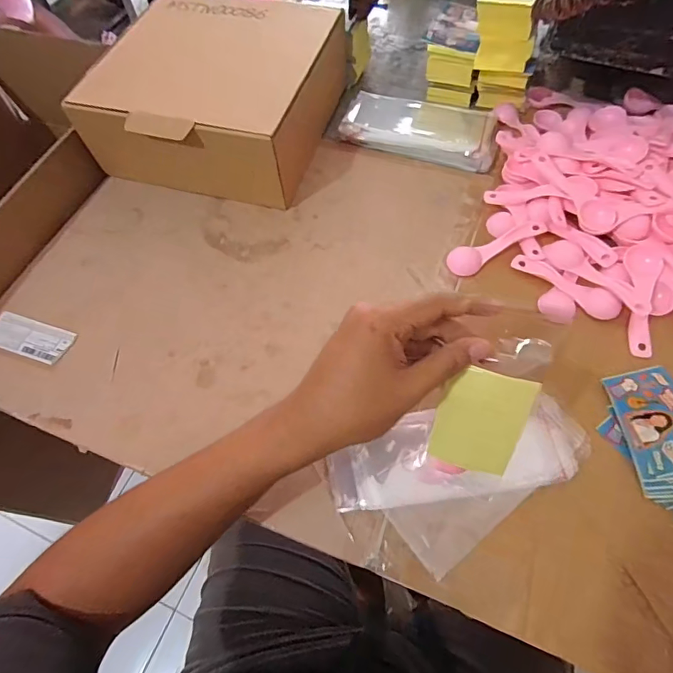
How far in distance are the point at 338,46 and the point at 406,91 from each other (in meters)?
0.129

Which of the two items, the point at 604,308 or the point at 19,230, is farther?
the point at 19,230

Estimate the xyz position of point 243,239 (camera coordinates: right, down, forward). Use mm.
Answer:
(-109, -113, 525)

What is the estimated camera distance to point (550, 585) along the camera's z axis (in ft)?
1.139

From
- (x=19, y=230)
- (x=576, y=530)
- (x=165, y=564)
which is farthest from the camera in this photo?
(x=19, y=230)

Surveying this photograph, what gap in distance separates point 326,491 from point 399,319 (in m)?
0.186

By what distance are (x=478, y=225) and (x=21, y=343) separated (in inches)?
20.16

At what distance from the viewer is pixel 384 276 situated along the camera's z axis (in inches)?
19.41

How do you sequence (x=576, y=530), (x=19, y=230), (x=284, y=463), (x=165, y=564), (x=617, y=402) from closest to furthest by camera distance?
(x=284, y=463), (x=165, y=564), (x=576, y=530), (x=617, y=402), (x=19, y=230)

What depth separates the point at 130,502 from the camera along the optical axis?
33.2cm

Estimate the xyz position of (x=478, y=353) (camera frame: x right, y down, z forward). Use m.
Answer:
(0.095, 0.011, 0.300)

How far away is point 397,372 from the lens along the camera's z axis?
0.919ft

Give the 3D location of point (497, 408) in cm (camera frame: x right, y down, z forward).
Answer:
(11.4, 5.1, 31.6)

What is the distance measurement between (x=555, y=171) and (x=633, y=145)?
0.084 metres

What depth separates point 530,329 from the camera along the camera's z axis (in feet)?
1.476

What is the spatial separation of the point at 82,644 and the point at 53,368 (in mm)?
264

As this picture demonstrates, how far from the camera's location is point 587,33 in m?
0.472

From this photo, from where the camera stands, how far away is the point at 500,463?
13.15 inches

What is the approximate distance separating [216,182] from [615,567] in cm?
63.9

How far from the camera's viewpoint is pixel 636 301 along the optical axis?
0.434m

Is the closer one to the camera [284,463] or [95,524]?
[284,463]

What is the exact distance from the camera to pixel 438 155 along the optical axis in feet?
1.902
